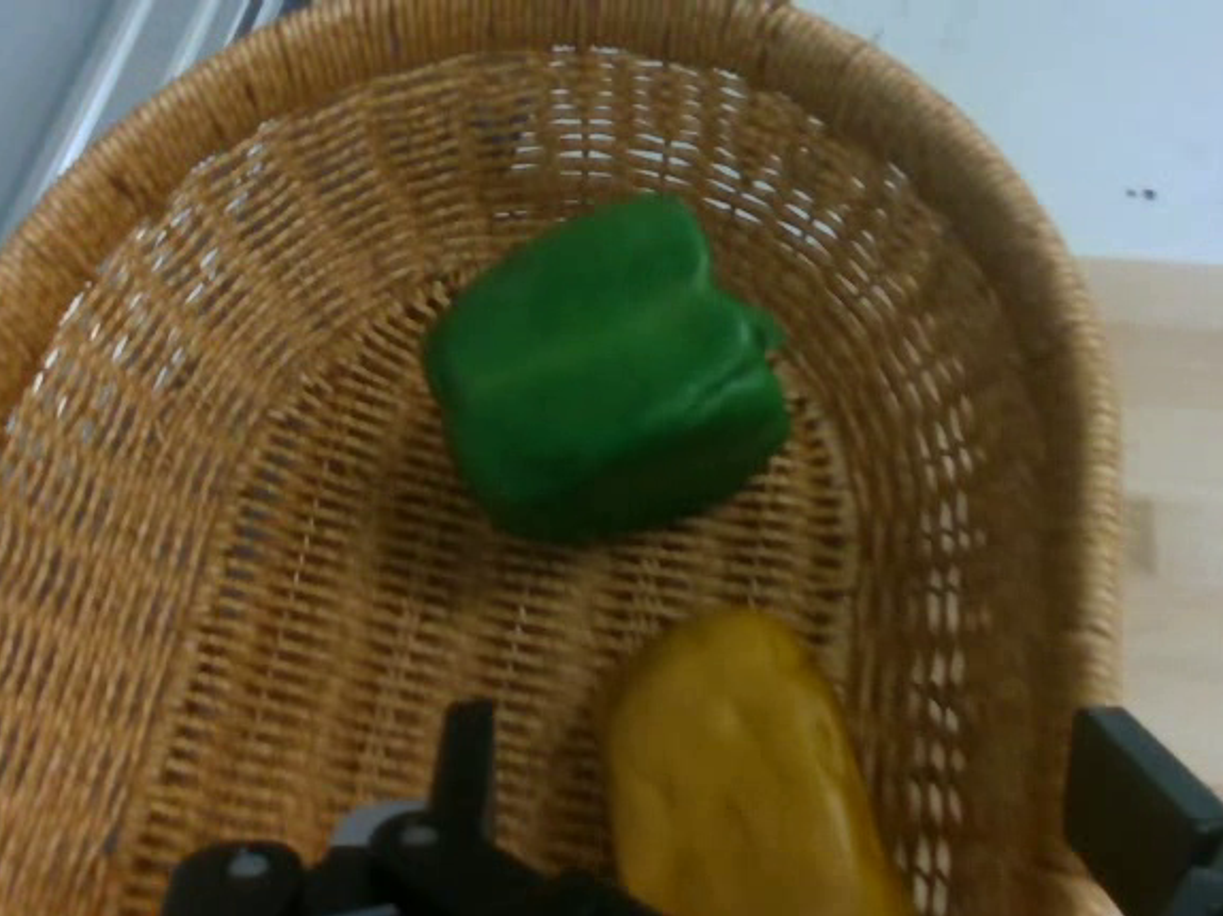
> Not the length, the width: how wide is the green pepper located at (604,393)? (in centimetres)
The green pepper located at (604,393) is roughly 7.9 cm across.
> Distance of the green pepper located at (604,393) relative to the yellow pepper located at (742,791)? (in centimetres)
The yellow pepper located at (742,791) and the green pepper located at (604,393) are 9.4 cm apart.
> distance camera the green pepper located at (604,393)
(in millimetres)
The green pepper located at (604,393) appears at a camera distance of 292 mm.
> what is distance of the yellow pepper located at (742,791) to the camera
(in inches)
From the lens, the yellow pepper located at (742,791) is about 11.1 in away.
